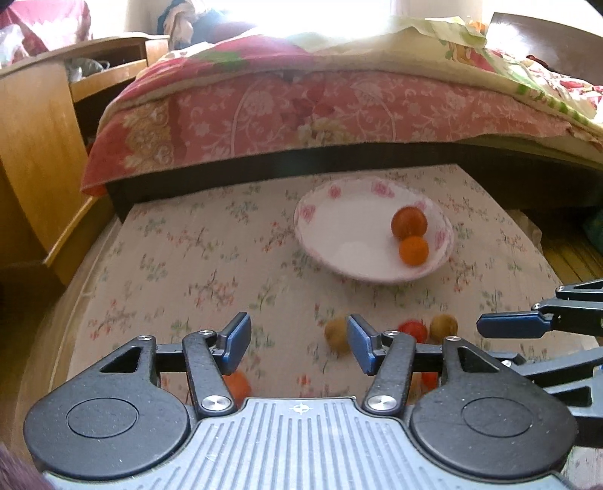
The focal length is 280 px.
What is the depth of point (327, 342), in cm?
23.6
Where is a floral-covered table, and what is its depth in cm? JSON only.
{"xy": [196, 264], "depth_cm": 30.4}
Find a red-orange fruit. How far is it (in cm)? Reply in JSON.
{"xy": [409, 222], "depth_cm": 28.8}
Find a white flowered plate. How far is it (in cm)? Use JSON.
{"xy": [339, 233], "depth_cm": 32.7}
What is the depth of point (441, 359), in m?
0.090
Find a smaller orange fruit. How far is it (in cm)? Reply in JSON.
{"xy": [414, 249], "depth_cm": 27.3}
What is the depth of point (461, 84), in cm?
37.7
